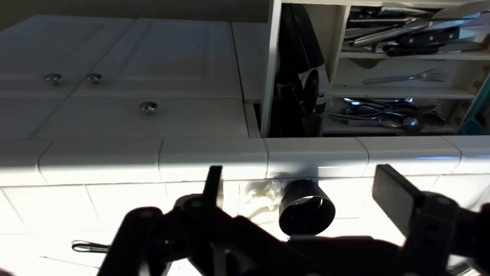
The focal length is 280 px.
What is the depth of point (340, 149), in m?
0.43
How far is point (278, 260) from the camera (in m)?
0.08
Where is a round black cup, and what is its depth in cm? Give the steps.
Pixel: (307, 208)
Opposite edges: (279, 207), (334, 207)
Size in pixels = 334 − 279 = 55 px
Actual size ≈ 8.4 cm
Distance = focal length × actual size / size in pixels = 280 × 8.4 / 55 = 42.8 cm
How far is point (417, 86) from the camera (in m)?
0.55
